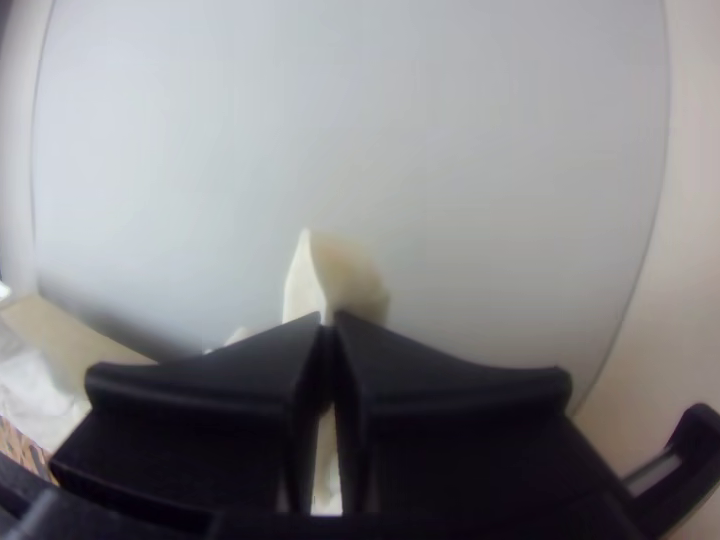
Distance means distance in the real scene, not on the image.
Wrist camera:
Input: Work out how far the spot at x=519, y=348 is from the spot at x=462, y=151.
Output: Roughly 43.3cm.
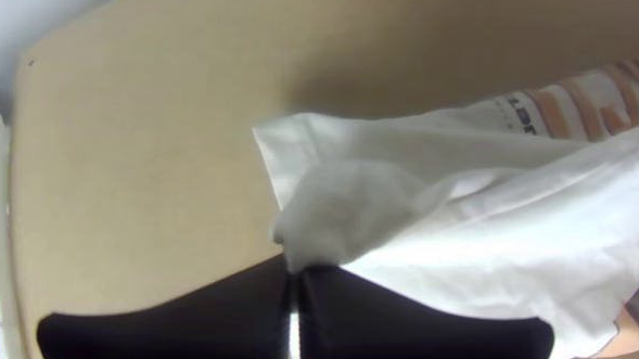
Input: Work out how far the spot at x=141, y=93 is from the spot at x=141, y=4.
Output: Roughly 10.3cm.
